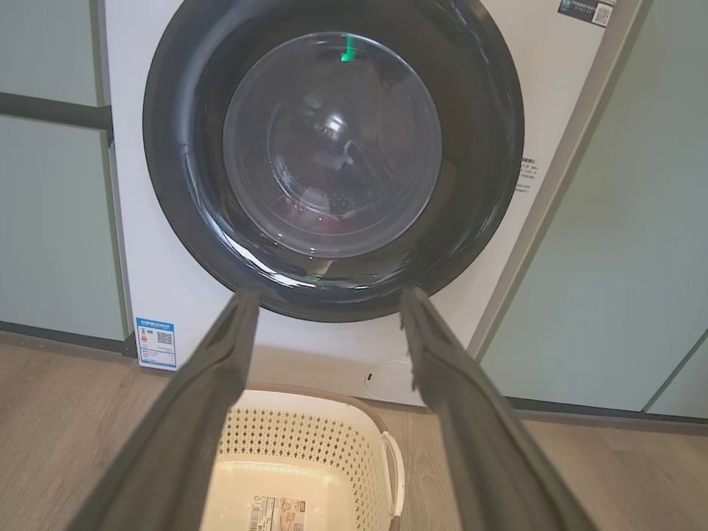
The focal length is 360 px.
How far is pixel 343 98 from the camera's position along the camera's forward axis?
0.474 metres

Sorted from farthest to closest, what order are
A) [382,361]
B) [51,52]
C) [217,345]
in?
[382,361] > [51,52] > [217,345]

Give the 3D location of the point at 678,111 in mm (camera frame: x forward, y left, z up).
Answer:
(479, -438, 207)

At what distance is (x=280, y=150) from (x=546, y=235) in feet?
1.390

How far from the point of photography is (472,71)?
42.7cm

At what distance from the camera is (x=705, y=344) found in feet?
2.291

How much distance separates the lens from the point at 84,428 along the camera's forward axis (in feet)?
1.976

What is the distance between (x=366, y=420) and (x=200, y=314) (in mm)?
333

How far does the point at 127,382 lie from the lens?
2.301 ft

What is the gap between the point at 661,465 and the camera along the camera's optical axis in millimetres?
786

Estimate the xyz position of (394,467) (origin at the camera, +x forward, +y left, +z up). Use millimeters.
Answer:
(489, -53, -269)

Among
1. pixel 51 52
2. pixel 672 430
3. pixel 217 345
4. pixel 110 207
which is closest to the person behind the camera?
pixel 217 345

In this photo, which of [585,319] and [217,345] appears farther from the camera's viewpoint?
[585,319]

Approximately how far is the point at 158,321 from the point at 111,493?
0.667 metres

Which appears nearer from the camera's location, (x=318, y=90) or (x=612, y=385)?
(x=318, y=90)

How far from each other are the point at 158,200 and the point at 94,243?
0.171m

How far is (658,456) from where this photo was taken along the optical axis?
0.806 metres

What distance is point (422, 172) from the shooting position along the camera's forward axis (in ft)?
1.684

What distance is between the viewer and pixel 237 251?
1.794 ft

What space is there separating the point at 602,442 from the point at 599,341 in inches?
11.80

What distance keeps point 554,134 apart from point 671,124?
168 millimetres

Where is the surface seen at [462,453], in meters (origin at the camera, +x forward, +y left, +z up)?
(0.068, -0.020, -0.035)

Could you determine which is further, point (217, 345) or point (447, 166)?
point (447, 166)
